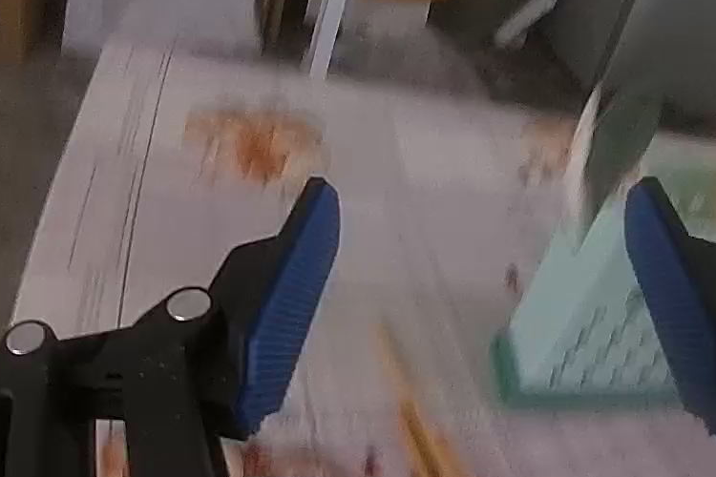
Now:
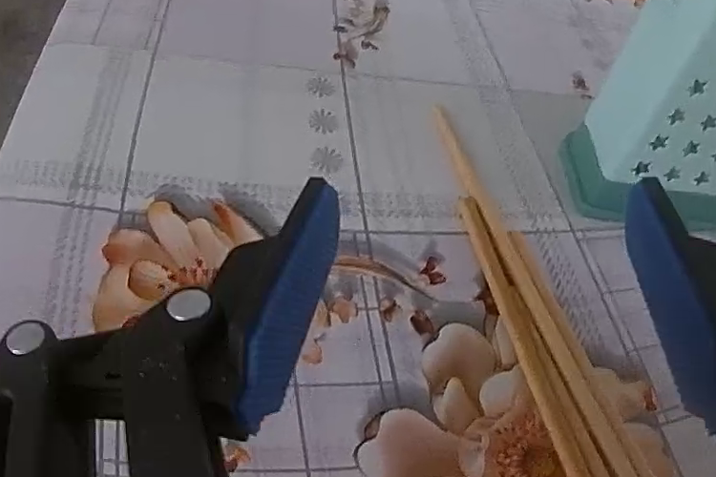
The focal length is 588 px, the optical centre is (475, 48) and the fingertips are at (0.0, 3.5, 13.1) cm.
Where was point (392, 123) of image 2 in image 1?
[336, 327]
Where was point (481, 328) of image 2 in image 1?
out of view
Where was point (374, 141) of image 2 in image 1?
[320, 350]
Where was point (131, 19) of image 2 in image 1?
[102, 233]
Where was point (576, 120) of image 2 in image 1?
[503, 320]
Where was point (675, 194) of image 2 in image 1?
[588, 396]
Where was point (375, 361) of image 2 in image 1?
out of view
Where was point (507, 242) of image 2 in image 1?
[435, 439]
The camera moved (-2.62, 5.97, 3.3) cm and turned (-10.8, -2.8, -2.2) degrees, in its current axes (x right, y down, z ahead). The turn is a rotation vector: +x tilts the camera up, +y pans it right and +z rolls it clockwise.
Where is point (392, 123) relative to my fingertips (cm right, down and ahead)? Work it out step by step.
Same point in image 1: (336, 327)
Lens distortion: too large to triangulate
Depth ~ 27.8 cm
Right of the camera = (x - centre x) * depth / focal length = (392 - 475) * 27.8 / 588 = -3.9 cm
Down from the camera = (y - centre y) * depth / focal length = (123 - 48) * 27.8 / 588 = 3.5 cm
Offset = (right, down, depth) - fingertips = (-3.9, 3.5, 27.8) - (0.0, 3.5, 13.1) = (-3.9, 0.0, 14.7) cm
Is that point where the fingertips would close? no
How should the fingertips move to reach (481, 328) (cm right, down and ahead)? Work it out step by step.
Same point in image 1: out of view, so can't triangulate
Depth ~ 20.1 cm
Right of the camera ~ 0.2 cm
Down from the camera ~ 10.4 cm
Offset = (right, down, depth) - fingertips = (0.2, 10.4, 20.1) - (0.0, 3.5, 13.1) = (0.2, 6.9, 7.0) cm
Is that point where the fingertips would close? no
